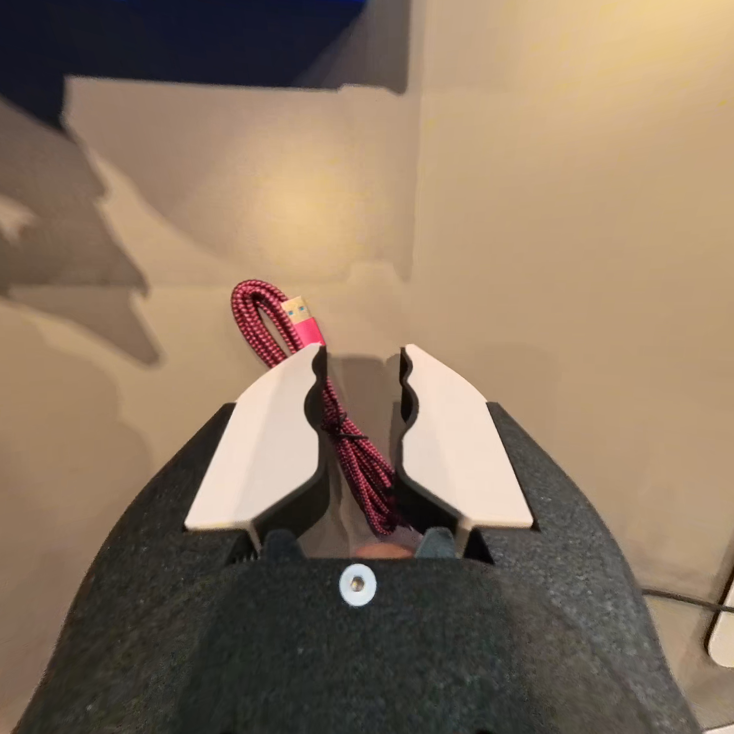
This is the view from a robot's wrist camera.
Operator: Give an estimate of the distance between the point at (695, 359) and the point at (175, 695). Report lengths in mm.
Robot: The distance is about 293 millimeters.
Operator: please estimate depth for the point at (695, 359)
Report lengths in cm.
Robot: Somewhere near 20.1 centimeters.
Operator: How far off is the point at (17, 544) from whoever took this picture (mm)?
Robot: Its depth is about 178 millimeters.
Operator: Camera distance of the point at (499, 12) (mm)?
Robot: The point at (499, 12) sits about 150 millimeters away.
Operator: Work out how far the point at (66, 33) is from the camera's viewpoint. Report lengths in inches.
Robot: Approximately 5.3 inches.
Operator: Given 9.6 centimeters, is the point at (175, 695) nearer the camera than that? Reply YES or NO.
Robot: YES
